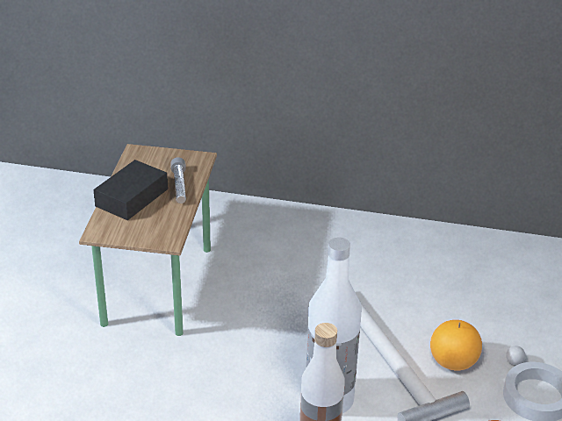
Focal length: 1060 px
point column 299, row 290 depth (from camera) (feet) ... 6.0
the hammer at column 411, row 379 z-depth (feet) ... 5.4
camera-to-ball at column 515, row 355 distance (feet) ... 5.5
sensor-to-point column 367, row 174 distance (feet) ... 6.5
